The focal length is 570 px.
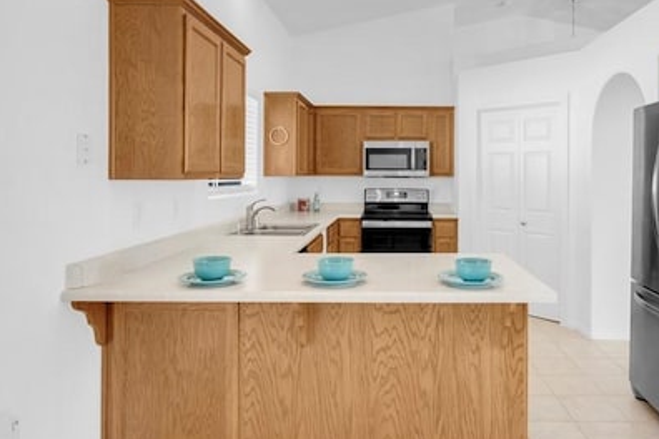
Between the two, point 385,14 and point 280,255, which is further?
point 385,14

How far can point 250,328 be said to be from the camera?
2487mm

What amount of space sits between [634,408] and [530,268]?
2.03m

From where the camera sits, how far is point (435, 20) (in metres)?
6.35

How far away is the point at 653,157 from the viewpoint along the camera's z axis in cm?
297

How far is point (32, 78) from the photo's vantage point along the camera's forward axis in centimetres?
199

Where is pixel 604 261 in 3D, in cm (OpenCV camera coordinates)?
(224, 34, 446)

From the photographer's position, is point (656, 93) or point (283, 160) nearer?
point (656, 93)

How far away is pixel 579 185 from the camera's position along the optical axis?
462 centimetres

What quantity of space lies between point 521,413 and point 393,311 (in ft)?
2.25

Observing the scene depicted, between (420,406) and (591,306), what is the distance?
274 cm

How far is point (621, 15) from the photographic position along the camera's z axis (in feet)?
19.7

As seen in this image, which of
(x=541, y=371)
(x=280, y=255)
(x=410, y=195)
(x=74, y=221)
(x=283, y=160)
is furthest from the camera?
(x=410, y=195)

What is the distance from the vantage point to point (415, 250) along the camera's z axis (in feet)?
18.7

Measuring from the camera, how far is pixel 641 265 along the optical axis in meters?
3.15

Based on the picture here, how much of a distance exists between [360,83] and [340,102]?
32 centimetres

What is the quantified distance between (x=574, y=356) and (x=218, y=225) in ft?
9.09

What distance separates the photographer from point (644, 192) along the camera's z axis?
3.07 metres

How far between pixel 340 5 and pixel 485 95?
5.56 ft

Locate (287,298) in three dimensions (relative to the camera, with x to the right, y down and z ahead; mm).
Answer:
(-151, 290, 2169)

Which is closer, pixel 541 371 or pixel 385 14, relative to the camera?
pixel 541 371

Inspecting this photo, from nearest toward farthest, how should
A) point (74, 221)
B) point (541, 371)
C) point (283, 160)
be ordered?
point (74, 221) < point (541, 371) < point (283, 160)

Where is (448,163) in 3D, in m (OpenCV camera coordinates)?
(1.35, -0.63, 6.28)
